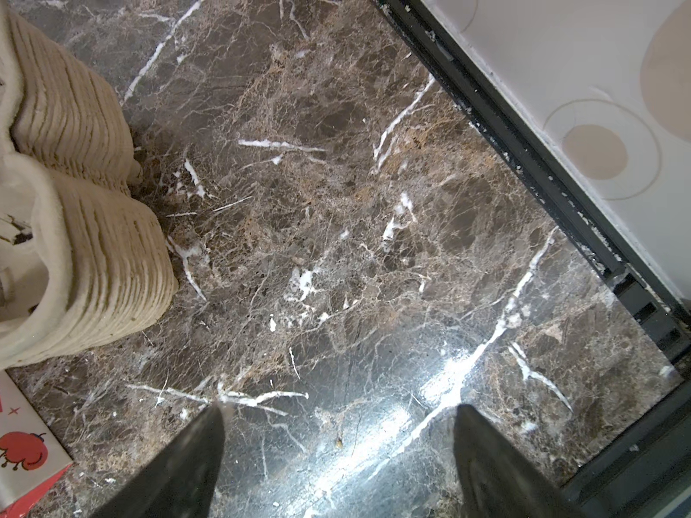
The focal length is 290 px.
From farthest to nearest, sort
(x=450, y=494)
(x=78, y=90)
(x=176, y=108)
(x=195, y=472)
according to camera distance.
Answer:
(x=176, y=108) → (x=450, y=494) → (x=78, y=90) → (x=195, y=472)

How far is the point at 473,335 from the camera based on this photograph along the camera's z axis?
26.1cm

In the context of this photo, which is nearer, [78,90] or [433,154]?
[78,90]

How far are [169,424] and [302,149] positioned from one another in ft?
0.891

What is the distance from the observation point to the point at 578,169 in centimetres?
30.7

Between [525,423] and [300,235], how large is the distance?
0.251 meters

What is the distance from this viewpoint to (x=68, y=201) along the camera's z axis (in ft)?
0.520

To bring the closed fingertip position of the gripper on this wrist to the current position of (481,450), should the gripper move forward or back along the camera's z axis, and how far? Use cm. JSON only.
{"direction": "back", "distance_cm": 1.7}

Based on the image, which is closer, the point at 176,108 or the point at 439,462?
the point at 439,462

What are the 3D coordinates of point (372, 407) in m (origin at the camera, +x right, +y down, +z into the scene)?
(0.023, 0.124, 0.261)

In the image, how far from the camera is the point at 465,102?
0.292 meters

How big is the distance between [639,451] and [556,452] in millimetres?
69

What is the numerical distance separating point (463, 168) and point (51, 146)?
1.013 feet

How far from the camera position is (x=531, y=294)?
0.856ft

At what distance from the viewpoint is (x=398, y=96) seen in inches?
10.79

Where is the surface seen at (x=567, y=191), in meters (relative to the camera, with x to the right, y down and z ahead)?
(0.230, -0.065, 0.308)

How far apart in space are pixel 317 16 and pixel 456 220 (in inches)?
8.99

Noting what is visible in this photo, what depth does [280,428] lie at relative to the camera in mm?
263

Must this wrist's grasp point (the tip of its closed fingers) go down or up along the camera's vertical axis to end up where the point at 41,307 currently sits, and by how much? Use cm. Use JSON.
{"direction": "up", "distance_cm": 2.8}

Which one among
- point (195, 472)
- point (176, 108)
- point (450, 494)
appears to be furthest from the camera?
point (176, 108)

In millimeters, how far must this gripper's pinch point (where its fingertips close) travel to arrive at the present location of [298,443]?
201

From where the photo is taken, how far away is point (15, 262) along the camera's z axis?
0.182m

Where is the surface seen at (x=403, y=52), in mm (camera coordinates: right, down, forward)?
(55, -182, 276)

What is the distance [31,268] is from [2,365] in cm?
6.0

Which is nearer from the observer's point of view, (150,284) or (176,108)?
(150,284)

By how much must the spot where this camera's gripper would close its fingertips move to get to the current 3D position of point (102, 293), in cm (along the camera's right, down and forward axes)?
(-14.2, -3.1, 7.2)

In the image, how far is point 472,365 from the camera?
0.260 metres
